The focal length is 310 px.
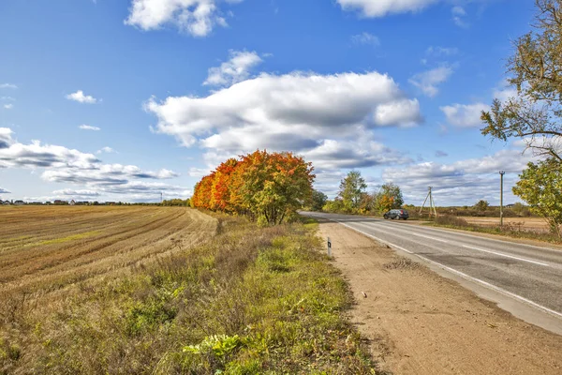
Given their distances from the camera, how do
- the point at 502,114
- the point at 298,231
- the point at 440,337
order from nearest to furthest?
the point at 440,337 < the point at 502,114 < the point at 298,231

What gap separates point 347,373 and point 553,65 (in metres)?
19.6

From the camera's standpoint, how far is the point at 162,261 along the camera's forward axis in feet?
45.1

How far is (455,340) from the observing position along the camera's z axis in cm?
500

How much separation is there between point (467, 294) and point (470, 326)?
2.23 metres

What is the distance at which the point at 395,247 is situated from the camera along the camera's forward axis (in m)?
15.3

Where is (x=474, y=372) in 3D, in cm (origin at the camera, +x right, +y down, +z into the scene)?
(256, 245, 409)

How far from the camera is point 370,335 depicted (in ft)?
17.5

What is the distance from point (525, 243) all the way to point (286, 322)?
18024 mm

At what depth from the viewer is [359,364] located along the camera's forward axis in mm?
4238

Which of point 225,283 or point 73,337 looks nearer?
point 73,337

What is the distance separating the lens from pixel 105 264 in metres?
15.2

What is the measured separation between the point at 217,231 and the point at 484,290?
82.1ft

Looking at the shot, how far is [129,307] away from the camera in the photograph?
26.6 ft

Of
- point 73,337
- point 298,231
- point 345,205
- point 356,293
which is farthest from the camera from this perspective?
point 345,205

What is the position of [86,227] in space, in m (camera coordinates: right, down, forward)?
(-21.63, 4.43, 34.44)

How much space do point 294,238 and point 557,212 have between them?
15.7m

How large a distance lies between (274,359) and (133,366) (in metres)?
2.21

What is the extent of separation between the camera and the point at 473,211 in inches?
2544

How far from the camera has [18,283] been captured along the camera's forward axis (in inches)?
470

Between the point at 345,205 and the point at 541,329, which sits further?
the point at 345,205

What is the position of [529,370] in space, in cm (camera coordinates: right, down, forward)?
(330, 243, 411)

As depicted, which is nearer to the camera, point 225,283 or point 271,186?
point 225,283
